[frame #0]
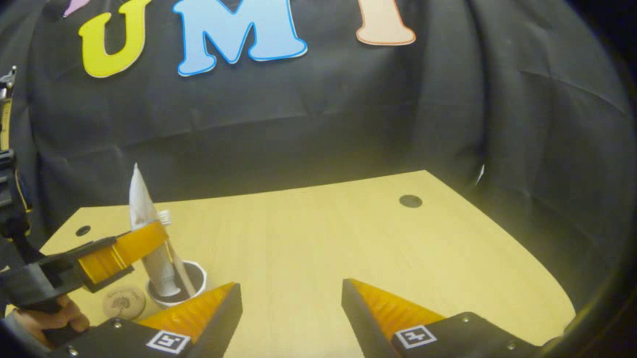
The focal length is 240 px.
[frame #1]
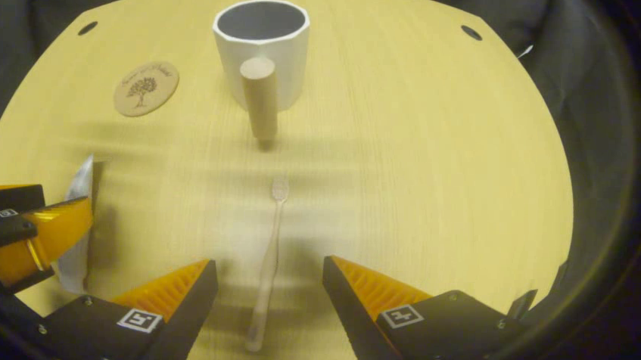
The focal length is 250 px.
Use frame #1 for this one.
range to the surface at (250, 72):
124mm
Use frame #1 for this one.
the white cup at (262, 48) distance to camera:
142mm
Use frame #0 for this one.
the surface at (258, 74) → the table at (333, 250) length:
519mm
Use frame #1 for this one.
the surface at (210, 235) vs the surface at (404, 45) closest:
The surface at (210, 235)
